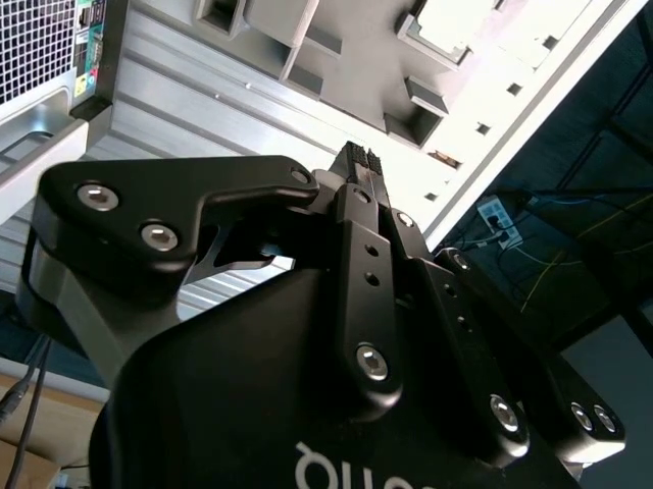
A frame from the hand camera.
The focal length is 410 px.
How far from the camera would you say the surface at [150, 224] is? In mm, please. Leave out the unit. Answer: 77
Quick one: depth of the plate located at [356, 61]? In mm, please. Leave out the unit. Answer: 322
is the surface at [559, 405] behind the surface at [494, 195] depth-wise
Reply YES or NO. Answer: NO
